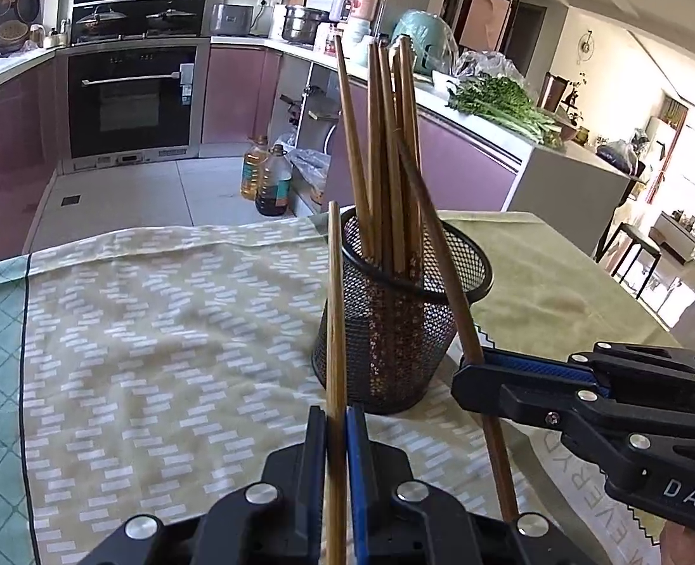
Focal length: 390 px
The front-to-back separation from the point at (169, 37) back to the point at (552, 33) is 1.613 m.
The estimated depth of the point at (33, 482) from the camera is 0.129 m.
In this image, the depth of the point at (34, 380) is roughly 0.174 m.
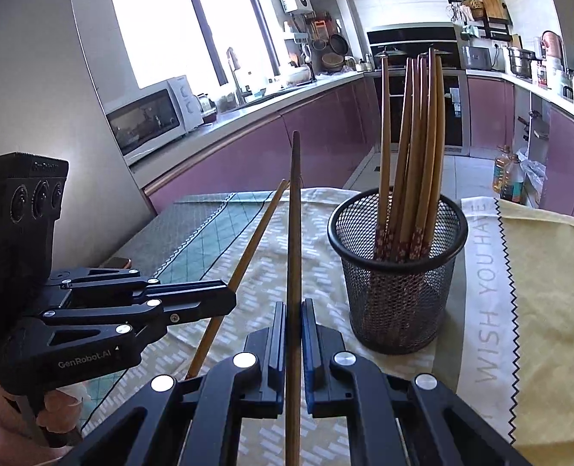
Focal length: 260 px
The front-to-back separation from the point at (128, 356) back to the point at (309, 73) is 1.773 m.
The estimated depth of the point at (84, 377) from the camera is 0.071 m.
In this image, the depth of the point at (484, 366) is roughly 0.131 m.
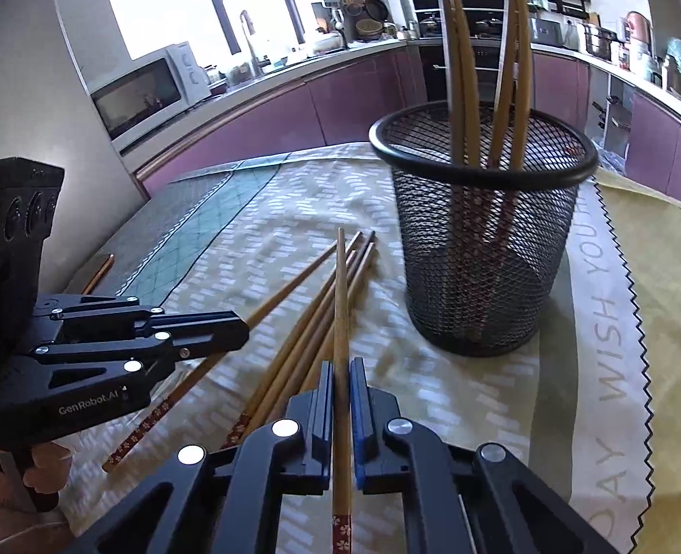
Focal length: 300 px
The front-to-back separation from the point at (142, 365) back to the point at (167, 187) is 0.352 m.
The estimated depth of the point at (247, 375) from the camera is 0.154 m.
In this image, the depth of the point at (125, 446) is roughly 0.119 m.
